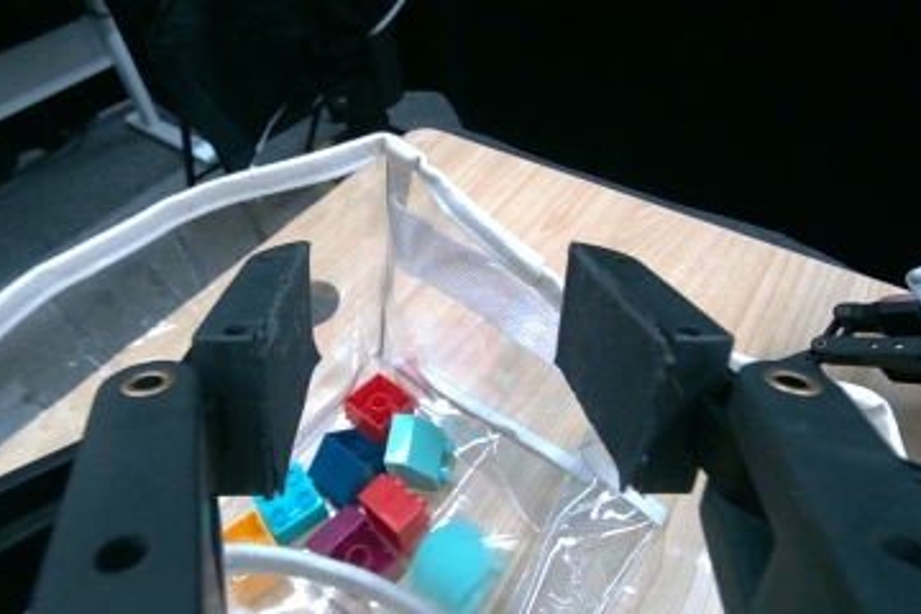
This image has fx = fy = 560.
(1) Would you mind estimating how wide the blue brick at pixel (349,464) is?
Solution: Approximately 1.5 in.
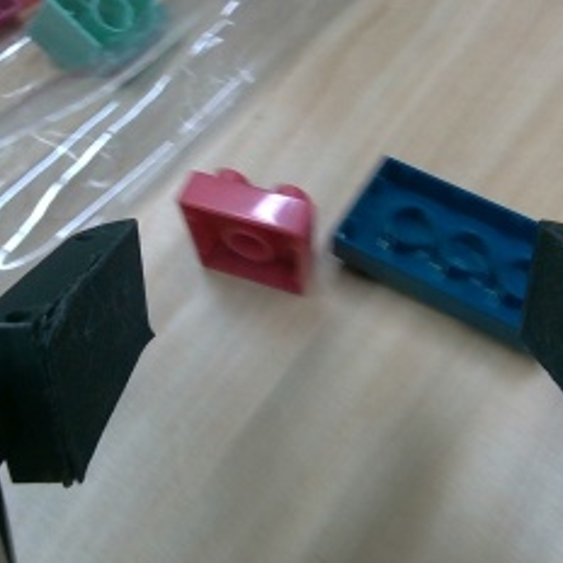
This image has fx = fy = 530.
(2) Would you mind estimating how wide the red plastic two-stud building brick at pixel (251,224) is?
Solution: Approximately 1.3 in.
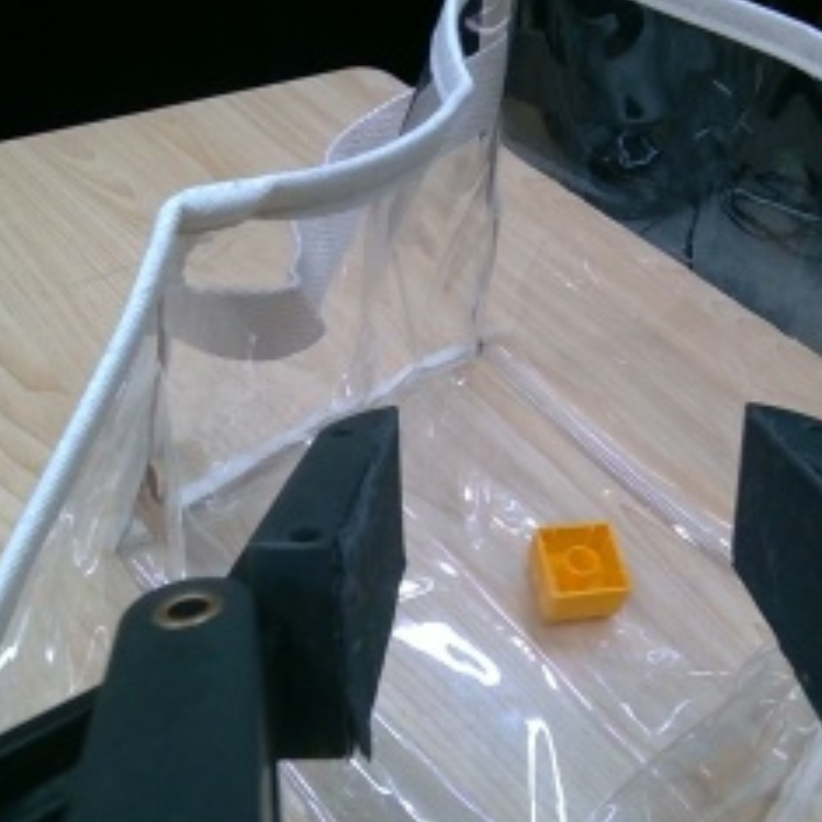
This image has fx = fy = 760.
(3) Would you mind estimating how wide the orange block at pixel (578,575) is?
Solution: Approximately 1.4 in.
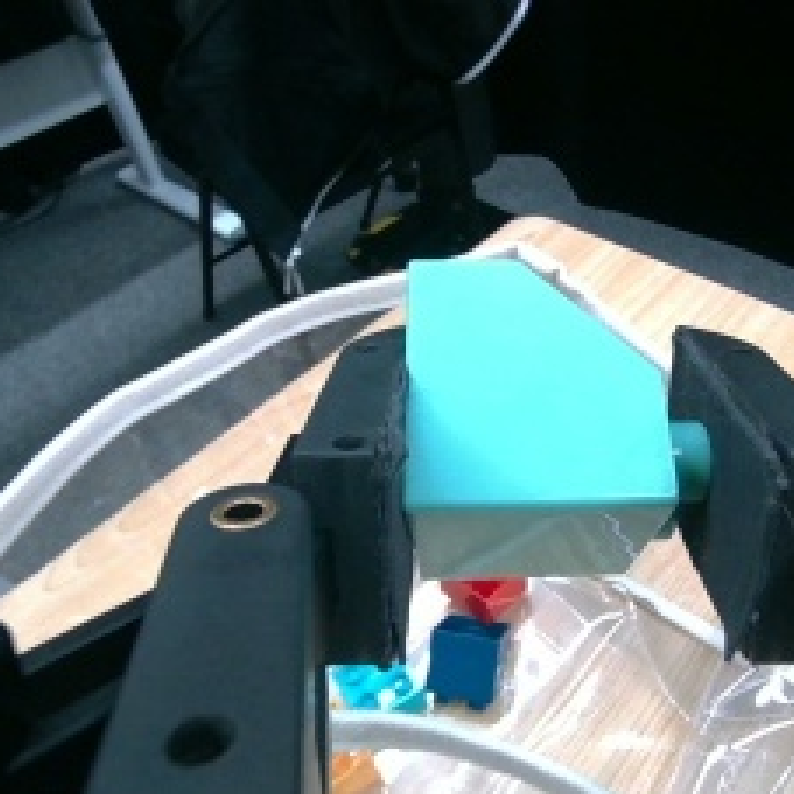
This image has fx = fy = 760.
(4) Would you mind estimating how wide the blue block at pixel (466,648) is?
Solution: Approximately 1.2 in.
